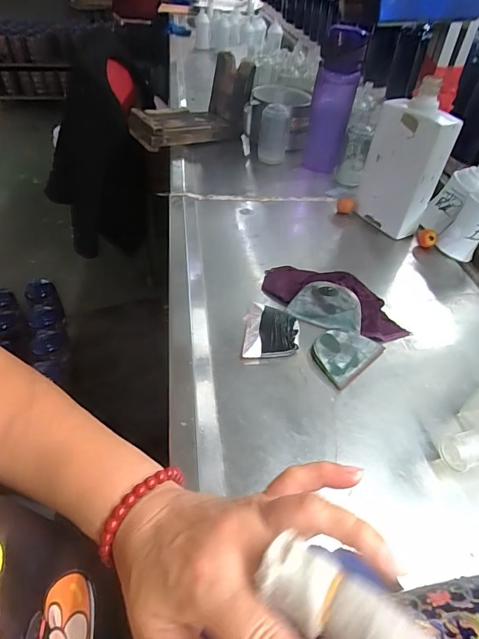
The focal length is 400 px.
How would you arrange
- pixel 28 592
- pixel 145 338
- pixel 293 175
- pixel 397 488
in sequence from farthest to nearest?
pixel 145 338
pixel 293 175
pixel 397 488
pixel 28 592

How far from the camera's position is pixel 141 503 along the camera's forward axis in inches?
9.10

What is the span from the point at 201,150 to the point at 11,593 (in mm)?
811

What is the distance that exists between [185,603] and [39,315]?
40.43 inches

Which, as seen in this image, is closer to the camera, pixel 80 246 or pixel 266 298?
pixel 266 298

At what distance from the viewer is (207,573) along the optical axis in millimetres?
174

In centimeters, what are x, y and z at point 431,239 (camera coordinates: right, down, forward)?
(29.2, -12.1, 60.4)

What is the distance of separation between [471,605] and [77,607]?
0.732 feet

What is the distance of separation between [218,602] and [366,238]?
1.989 feet

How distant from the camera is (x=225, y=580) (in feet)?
0.56

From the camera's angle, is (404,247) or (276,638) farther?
(404,247)

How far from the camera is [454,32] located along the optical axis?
518 millimetres

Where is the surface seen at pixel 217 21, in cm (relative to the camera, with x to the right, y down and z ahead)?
(-8.6, -115.0, 153.3)

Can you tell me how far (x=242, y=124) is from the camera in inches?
32.83

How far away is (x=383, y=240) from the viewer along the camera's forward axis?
25.76 inches

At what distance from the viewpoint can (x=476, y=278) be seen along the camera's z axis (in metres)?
0.61

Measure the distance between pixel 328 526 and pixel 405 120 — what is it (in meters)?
0.56

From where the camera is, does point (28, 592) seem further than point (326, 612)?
Yes

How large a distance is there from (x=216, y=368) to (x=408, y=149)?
415mm

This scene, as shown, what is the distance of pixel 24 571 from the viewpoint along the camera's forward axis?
0.678 feet

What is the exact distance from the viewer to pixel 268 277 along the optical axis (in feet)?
1.72

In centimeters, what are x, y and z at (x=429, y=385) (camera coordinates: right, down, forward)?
(20.3, 7.0, 42.5)

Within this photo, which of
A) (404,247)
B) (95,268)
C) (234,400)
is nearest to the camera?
(234,400)
